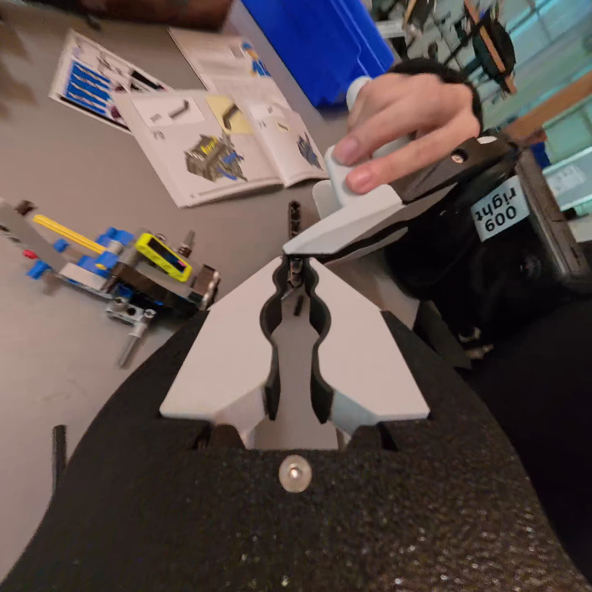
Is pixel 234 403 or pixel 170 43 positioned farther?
pixel 170 43

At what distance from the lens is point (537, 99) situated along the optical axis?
157.35 inches

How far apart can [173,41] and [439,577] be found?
0.41m

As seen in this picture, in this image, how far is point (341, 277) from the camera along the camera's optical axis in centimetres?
32.5

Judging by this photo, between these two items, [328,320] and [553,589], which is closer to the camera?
[553,589]

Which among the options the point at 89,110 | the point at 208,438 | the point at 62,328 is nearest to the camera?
the point at 208,438

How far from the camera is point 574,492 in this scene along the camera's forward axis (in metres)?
0.21

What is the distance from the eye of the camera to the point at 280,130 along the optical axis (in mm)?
318

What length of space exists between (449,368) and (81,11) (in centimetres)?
35.9

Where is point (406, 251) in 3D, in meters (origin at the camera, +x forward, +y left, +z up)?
(0.361, -0.150, 0.061)

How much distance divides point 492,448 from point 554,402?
268 millimetres

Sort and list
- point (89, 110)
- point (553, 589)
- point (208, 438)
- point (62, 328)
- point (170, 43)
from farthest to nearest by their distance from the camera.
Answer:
point (170, 43)
point (89, 110)
point (62, 328)
point (208, 438)
point (553, 589)

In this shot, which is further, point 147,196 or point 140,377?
point 147,196

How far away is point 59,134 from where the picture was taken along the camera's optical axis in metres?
0.18

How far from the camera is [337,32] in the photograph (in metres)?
0.36

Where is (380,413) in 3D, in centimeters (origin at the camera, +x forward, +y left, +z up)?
(6.5, -2.0, -2.8)

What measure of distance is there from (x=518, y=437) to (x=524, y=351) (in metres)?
0.09

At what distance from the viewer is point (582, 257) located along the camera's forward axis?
158 mm

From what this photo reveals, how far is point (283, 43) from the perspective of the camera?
40.6 centimetres

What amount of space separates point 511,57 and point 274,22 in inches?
106.15

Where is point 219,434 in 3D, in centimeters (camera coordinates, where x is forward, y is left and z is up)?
(6.0, 1.7, -3.0)

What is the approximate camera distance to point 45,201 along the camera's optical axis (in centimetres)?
16.0

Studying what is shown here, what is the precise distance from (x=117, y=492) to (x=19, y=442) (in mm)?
120
